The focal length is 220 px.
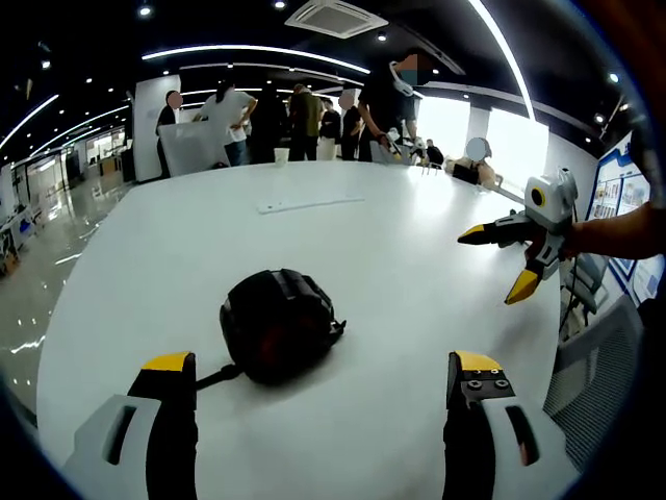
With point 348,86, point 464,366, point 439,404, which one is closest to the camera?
point 464,366

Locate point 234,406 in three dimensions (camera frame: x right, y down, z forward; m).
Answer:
(-0.080, 0.131, 0.141)

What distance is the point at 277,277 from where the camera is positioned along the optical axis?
0.15 meters

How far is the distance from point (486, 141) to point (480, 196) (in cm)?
104.3

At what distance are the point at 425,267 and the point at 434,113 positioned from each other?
20.917 feet

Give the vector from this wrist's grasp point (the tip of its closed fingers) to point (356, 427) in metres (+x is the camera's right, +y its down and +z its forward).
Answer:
(0.020, 0.086, 0.023)

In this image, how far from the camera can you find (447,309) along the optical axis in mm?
261

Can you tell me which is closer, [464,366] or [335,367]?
[464,366]

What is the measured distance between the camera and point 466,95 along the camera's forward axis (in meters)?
3.68

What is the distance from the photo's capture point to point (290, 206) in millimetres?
522

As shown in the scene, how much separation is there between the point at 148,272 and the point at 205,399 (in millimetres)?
245

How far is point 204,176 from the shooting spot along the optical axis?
0.79 meters

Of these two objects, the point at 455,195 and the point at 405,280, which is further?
the point at 455,195

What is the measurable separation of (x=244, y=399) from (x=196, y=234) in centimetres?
33.3

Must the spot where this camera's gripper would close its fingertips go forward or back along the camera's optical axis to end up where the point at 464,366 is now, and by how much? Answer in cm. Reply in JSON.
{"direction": "back", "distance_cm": 3.2}

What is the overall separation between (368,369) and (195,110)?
5.99 m

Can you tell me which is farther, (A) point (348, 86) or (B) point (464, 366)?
(A) point (348, 86)

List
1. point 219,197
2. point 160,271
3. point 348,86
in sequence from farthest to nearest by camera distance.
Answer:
1. point 348,86
2. point 219,197
3. point 160,271

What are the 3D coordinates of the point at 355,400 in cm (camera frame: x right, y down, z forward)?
(2.4, 13.0, 16.2)

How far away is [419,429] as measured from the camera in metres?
0.13

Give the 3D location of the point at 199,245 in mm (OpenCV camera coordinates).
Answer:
(-230, -14, 344)

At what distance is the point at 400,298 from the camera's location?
10.95 inches

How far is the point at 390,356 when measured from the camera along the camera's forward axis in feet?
0.66

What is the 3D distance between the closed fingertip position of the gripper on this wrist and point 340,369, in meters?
0.09

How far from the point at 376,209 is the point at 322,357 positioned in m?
0.44

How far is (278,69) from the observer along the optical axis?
361.3cm

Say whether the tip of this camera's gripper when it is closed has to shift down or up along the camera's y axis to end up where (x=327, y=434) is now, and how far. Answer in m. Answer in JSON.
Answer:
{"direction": "down", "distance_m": 0.088}
